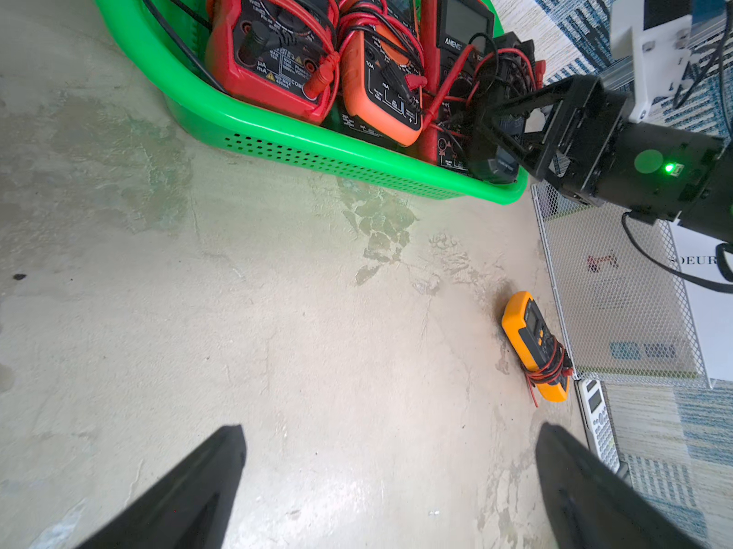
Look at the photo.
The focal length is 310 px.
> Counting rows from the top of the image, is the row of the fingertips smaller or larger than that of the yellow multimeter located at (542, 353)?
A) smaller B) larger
B
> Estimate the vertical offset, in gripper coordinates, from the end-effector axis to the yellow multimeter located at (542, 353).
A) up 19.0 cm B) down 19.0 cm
B
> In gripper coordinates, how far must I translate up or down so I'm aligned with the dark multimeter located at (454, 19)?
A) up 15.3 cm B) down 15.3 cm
A
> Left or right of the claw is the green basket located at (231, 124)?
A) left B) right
A
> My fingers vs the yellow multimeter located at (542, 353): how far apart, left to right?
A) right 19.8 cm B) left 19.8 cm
A
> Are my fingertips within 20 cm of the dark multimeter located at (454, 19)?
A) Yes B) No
B
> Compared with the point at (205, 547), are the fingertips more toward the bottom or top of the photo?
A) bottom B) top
B
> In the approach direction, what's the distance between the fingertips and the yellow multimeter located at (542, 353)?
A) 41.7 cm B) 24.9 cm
B
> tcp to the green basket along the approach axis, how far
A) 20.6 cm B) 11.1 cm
B
